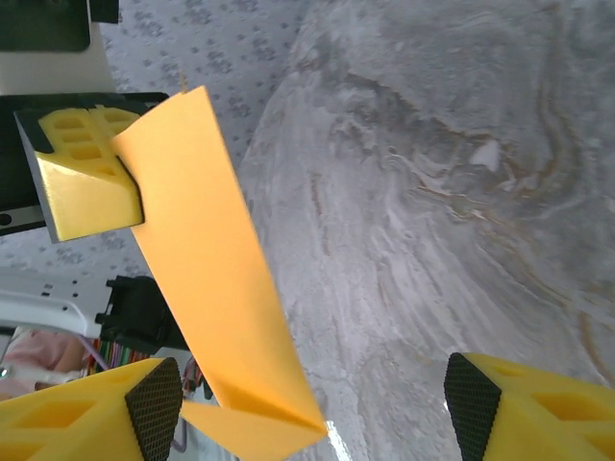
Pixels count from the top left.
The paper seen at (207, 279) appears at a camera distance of 12.0 cm.
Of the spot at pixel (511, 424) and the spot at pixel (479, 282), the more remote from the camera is the spot at pixel (479, 282).
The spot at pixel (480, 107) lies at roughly 24.1 cm from the camera.
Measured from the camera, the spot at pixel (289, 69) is 63.0 cm away.
